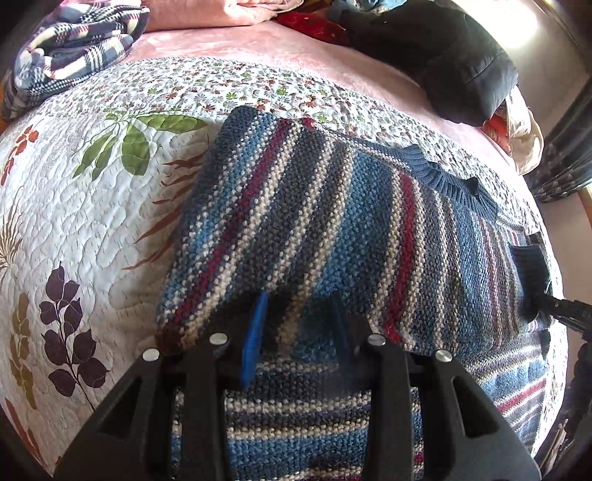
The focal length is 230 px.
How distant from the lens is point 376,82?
13.59 inches

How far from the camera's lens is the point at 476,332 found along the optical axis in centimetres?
12.9

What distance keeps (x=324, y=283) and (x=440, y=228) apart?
0.11 m

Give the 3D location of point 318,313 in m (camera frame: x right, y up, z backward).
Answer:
(0.011, -0.037, -0.116)

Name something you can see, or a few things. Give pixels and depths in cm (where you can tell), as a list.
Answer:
- plaid cloth (74, 48)
- floral quilt (93, 222)
- ribbed navy collar (440, 174): 21.4 cm
- knitted sweater (333, 222): 13.7 cm
- black padded jacket (444, 56)

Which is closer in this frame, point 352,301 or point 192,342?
point 192,342

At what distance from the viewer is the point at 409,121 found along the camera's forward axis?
291mm

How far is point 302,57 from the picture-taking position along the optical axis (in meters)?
0.32

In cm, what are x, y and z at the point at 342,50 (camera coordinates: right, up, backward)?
(11.5, 49.0, -41.7)

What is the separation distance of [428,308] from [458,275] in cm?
4.6

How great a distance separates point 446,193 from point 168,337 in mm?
276

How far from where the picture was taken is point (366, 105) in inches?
10.63

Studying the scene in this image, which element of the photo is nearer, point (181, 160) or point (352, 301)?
point (352, 301)

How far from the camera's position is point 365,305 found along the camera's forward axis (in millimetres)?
121

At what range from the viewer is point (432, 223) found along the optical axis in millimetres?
157

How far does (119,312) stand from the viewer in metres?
0.10

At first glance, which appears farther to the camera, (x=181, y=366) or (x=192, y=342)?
(x=192, y=342)

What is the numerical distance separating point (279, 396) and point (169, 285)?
3.13 inches
